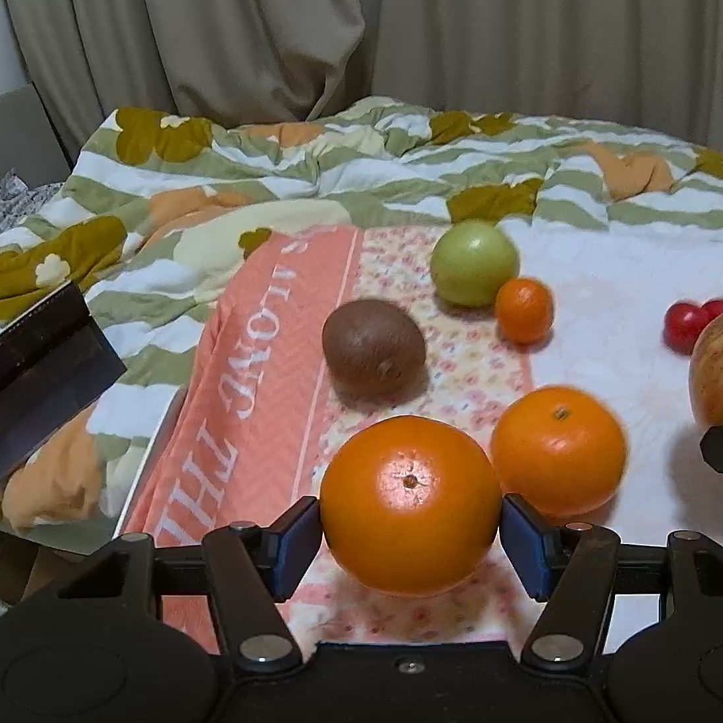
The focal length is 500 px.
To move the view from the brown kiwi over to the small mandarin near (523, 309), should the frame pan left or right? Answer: right
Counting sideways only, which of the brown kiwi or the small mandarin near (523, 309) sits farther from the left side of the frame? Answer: the small mandarin
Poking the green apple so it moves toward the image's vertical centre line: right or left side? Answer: right
